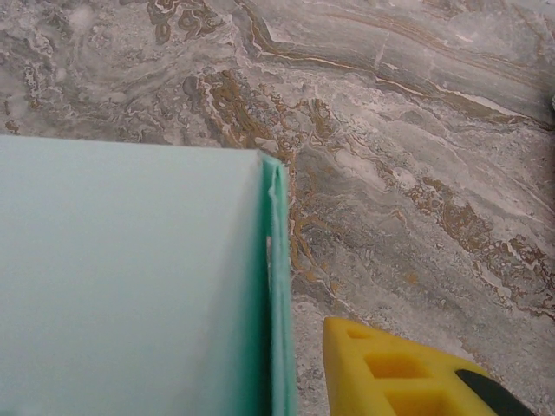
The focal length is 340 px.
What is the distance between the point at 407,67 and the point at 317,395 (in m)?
0.231

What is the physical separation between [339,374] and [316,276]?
13.0 cm

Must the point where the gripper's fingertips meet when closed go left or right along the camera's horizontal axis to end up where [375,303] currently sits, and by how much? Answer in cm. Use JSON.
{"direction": "right", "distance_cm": 5.7}

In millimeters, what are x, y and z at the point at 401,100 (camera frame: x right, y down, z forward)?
(88, -78, 242)

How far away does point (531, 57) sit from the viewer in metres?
0.266

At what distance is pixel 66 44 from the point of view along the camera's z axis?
0.743 feet

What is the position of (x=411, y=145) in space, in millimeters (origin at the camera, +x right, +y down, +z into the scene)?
(92, -44, 233)

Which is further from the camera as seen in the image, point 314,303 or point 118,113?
point 118,113

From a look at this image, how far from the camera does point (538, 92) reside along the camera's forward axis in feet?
0.844

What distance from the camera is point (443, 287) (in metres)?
0.207

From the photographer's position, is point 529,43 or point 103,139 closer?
point 103,139

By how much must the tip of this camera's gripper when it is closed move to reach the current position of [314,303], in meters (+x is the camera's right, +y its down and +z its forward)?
(0.020, 0.020, 0.103)

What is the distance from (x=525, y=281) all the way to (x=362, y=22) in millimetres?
216

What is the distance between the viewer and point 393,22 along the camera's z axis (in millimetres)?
262

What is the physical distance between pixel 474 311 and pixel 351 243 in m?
0.085

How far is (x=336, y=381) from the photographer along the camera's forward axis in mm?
74

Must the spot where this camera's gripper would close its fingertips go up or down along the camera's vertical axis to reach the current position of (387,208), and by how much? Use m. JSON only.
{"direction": "up", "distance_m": 0.035}

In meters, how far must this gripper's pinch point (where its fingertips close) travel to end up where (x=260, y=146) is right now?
0.149

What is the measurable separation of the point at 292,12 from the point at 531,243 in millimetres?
234

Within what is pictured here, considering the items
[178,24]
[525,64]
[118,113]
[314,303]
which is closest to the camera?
[314,303]

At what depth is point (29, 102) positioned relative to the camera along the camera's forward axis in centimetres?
21.2

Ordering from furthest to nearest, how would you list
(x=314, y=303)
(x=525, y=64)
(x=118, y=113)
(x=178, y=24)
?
(x=525, y=64) → (x=178, y=24) → (x=118, y=113) → (x=314, y=303)

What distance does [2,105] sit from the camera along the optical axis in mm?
210

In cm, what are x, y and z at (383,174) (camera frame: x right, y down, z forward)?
(7.0, -2.2, 22.4)

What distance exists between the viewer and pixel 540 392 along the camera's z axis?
0.196m

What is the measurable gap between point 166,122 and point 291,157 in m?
0.084

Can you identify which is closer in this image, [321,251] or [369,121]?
[321,251]
